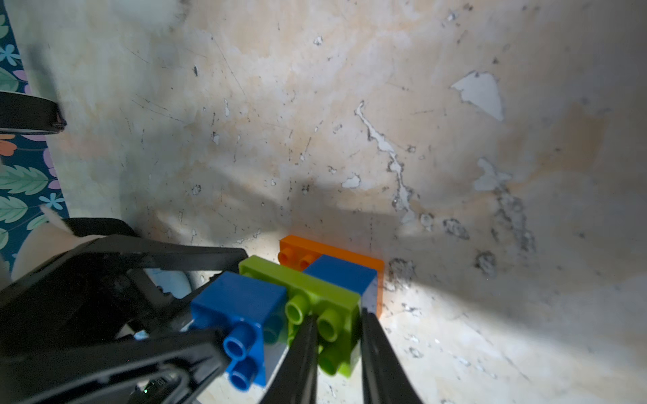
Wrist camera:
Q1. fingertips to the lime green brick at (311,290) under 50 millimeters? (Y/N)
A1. Y.

